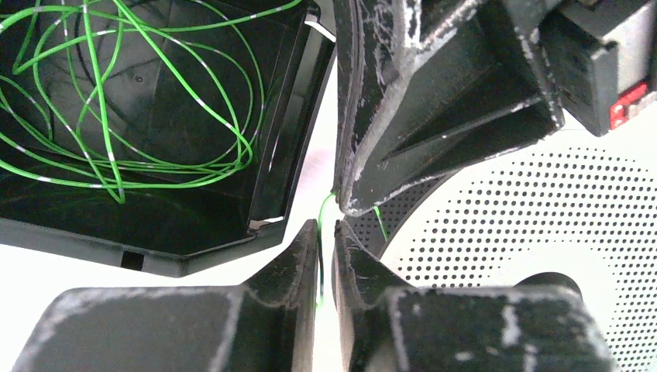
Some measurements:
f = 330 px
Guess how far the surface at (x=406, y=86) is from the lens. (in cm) The camera is 7.3 centimetres from the surface at (x=406, y=86).
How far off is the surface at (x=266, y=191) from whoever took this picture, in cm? Somewhere near 15.6 centimetres.
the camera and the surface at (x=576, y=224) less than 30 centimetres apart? Yes.
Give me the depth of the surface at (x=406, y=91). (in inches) Around 3.0 inches.
